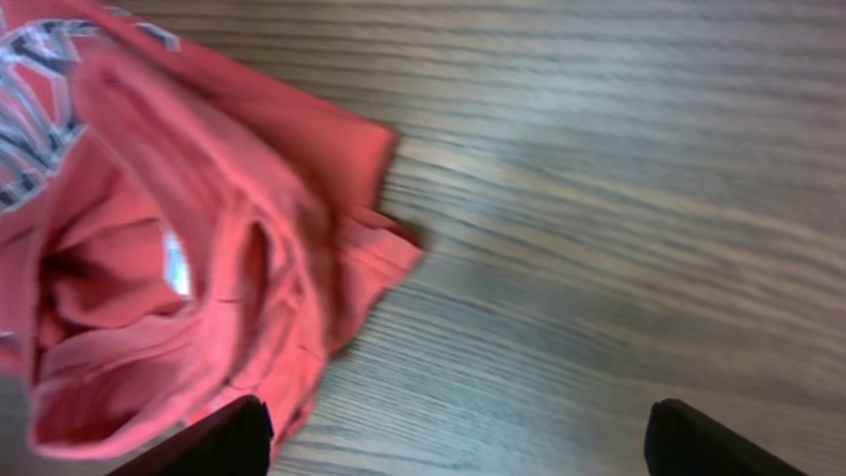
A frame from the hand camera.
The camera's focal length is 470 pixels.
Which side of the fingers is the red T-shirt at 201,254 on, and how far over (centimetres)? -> 11.0 centimetres left, approximately.
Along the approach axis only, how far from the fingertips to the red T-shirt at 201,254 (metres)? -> 0.109 metres along the approach axis.
